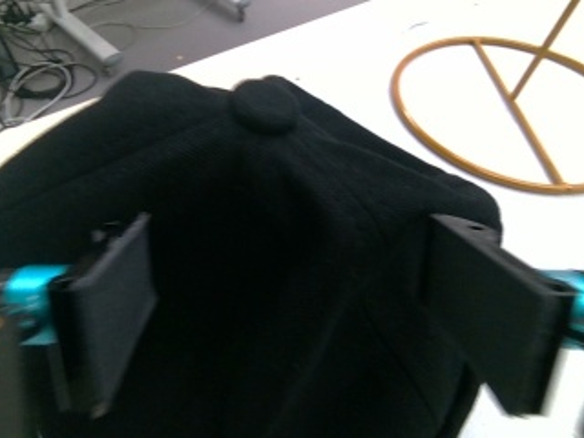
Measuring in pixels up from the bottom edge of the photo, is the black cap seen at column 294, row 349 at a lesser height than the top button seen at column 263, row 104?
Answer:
Yes.
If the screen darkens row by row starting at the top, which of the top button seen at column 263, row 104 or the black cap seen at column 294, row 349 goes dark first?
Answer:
The top button.
